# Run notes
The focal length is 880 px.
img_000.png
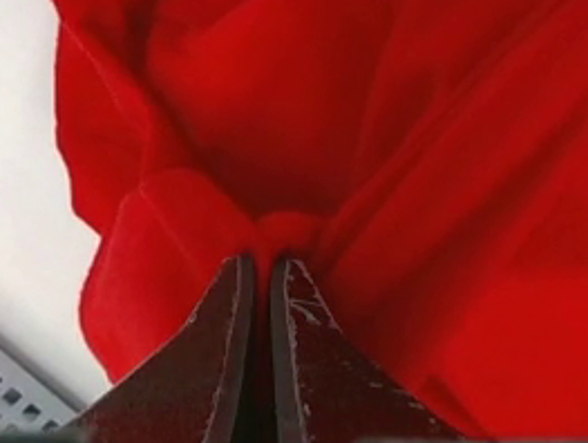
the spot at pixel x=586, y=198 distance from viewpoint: 212 millimetres
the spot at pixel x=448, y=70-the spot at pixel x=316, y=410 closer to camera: the spot at pixel x=316, y=410
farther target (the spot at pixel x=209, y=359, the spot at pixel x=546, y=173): the spot at pixel x=546, y=173
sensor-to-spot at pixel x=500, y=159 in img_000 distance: 174 millimetres
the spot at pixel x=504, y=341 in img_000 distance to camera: 238 millimetres
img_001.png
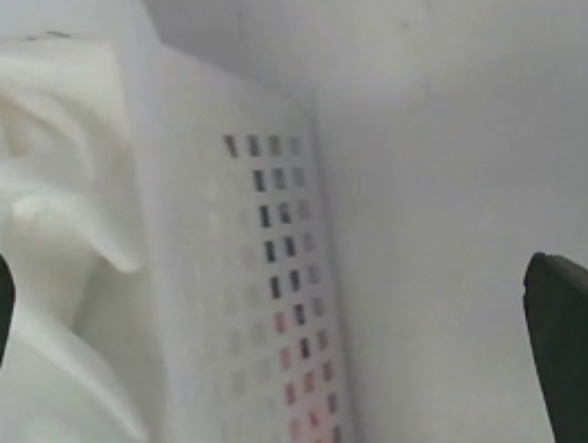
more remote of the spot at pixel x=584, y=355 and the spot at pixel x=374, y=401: the spot at pixel x=374, y=401
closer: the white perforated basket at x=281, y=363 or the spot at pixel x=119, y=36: the spot at pixel x=119, y=36
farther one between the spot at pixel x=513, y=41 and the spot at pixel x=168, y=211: the spot at pixel x=513, y=41
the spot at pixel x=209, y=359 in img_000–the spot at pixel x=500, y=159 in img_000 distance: 95 millimetres
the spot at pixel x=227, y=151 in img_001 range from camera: 245 millimetres
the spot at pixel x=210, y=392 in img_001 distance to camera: 213 millimetres
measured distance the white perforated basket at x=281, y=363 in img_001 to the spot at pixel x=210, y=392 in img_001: 48 millimetres
